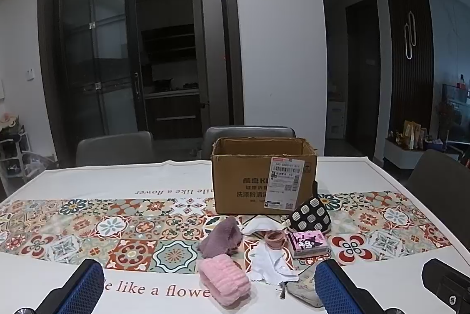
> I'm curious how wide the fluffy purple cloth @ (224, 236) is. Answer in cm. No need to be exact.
6
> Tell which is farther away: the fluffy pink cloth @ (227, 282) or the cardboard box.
cardboard box
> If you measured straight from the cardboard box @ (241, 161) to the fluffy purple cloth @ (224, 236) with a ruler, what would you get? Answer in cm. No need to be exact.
17
